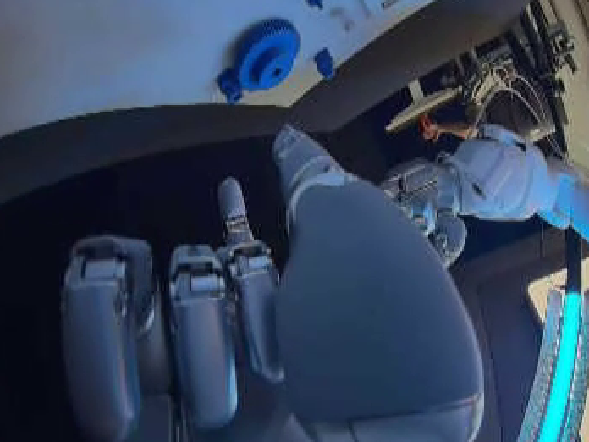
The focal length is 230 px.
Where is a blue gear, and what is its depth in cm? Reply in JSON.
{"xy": [268, 53], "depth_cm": 16.3}
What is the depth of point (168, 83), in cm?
15.7
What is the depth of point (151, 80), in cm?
14.1
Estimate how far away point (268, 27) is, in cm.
14.9
